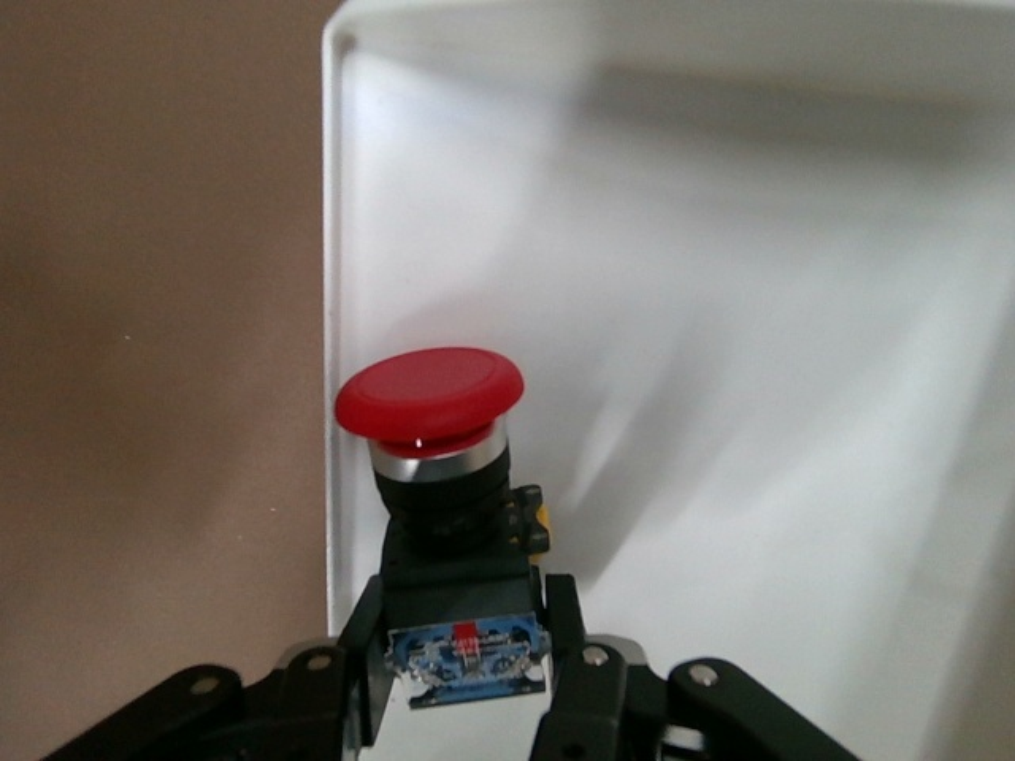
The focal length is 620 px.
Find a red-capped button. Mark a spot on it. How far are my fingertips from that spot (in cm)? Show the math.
Where the fingertips would meet: at (470, 606), depth ≈ 16.4 cm
Red-capped button: at (428, 395), depth ≈ 14.1 cm
Forward = object depth − fingertip depth = 14.1 − 16.4 = -2.3 cm
Right of the fingertips ≈ -0.8 cm
Down from the fingertips ≈ -5.7 cm
Distance = √(forward² + right² + down²) = √((-2.3)² + (-0.8)² + (-5.7)²) = 6.2 cm
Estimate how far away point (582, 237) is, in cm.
21.8
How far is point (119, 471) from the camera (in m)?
0.304
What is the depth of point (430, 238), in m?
0.231
